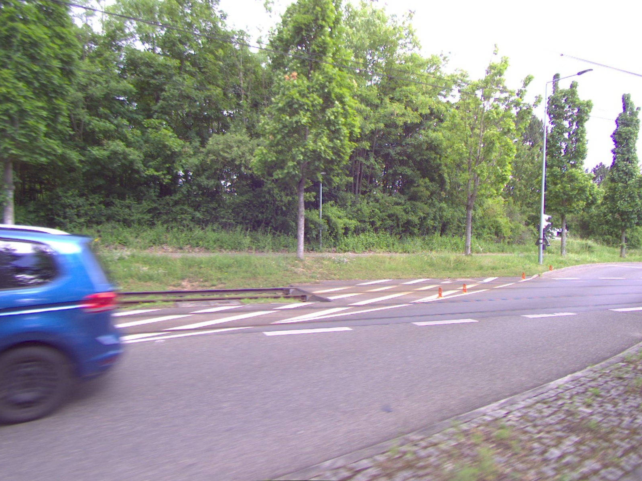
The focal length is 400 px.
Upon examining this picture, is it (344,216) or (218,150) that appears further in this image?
(344,216)

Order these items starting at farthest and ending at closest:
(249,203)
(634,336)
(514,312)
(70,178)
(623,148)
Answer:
(623,148) → (249,203) → (70,178) → (514,312) → (634,336)

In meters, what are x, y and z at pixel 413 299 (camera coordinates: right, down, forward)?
(2.38, 1.47, 10.38)

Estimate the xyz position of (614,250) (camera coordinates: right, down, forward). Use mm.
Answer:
(25454, 827, 35581)

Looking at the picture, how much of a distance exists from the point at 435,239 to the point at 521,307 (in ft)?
56.9

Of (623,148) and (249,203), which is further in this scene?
(623,148)

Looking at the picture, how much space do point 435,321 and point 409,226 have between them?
60.0ft

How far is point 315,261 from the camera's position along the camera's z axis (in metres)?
16.2

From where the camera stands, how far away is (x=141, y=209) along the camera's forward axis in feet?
60.0

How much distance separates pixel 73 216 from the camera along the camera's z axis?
55.3ft

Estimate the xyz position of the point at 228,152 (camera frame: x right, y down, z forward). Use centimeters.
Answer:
(-413, -376, 1741)

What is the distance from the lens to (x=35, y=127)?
11.2 m

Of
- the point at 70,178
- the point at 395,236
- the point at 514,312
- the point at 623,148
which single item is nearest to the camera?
the point at 514,312

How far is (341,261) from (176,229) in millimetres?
8019

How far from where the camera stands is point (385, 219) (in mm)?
24454

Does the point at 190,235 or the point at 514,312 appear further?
the point at 190,235

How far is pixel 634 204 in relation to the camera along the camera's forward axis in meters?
33.5

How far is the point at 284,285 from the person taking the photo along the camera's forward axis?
1275 centimetres

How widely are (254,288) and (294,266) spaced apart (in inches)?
119

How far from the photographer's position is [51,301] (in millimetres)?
3303

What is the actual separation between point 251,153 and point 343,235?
7.16 m

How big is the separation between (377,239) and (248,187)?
8250mm

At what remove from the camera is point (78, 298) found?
135 inches
